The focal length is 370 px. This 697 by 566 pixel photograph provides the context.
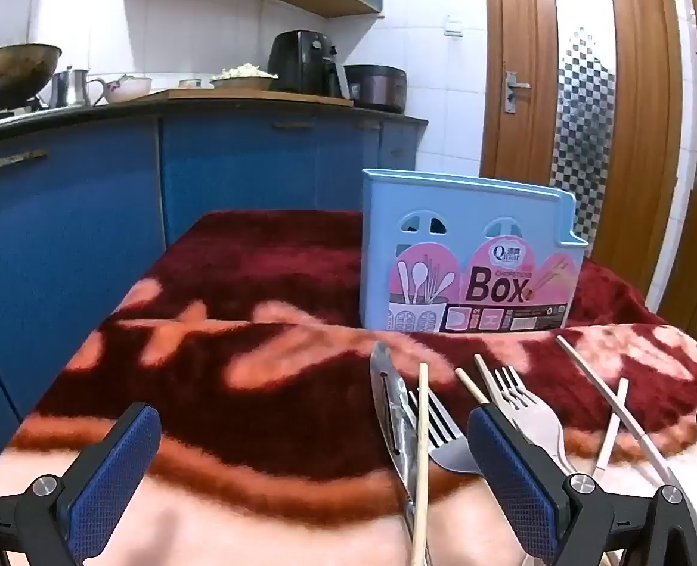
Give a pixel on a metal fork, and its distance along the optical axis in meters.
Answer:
[439,434], 0.172 meters

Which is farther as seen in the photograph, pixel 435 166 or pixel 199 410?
pixel 435 166

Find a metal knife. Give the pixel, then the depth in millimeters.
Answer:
(395, 416), 177 millimeters

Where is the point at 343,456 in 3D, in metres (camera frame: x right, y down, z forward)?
(-0.001, 0.080, 0.158)

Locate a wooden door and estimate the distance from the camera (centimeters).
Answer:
[582,89], 110.7 centimeters

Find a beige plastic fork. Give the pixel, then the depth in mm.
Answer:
(529, 416), 171 mm

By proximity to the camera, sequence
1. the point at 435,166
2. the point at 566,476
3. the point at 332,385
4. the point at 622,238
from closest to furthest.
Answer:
the point at 566,476
the point at 332,385
the point at 622,238
the point at 435,166

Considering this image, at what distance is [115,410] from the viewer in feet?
0.533

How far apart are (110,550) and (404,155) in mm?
1524

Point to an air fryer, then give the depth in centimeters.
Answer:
(305, 62), 106.5 centimeters

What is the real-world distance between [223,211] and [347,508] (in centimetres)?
49.3

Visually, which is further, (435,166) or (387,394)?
(435,166)

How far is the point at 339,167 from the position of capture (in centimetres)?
105.5

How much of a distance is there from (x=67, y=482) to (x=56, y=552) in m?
0.023

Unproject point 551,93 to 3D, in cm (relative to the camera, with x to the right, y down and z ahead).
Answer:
(83.3, -76.6, 118.0)

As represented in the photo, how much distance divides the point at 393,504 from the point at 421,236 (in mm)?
167

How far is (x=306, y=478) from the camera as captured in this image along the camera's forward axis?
14.5cm

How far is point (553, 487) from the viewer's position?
0.065 metres

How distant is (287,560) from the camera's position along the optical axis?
107 millimetres

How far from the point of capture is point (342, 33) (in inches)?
59.28

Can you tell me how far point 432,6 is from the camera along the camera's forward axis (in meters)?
1.263

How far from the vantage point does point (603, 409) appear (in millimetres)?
184

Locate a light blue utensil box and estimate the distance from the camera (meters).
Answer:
[469,261], 0.248 meters
